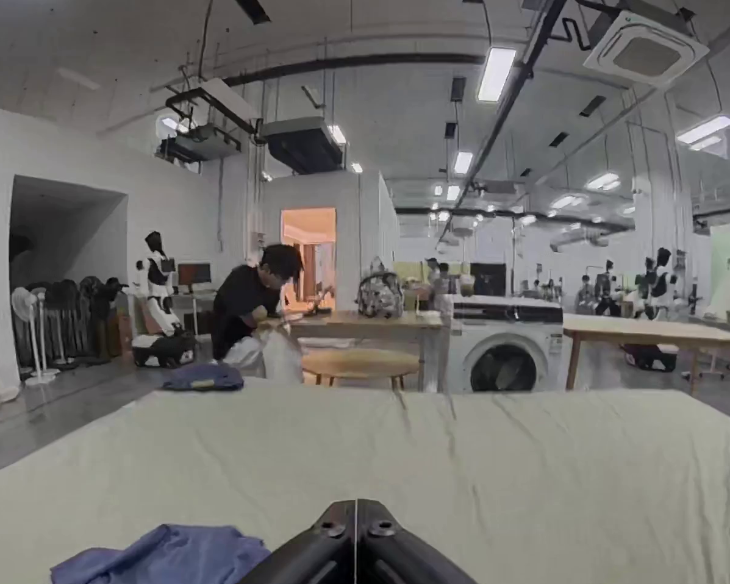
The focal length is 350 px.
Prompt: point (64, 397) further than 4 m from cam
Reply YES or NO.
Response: NO.

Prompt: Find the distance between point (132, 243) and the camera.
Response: About 4.38 m.

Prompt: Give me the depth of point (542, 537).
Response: About 0.39 m.

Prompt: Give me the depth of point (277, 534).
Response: About 0.41 m.

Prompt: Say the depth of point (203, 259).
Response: About 6.05 m.

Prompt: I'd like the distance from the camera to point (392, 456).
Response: About 0.67 m.

